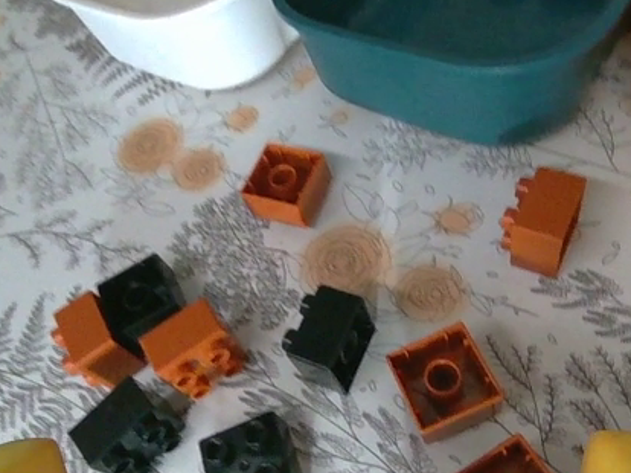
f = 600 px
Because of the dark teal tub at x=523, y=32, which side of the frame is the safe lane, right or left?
Left.

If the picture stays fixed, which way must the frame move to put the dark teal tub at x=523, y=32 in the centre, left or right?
Right.

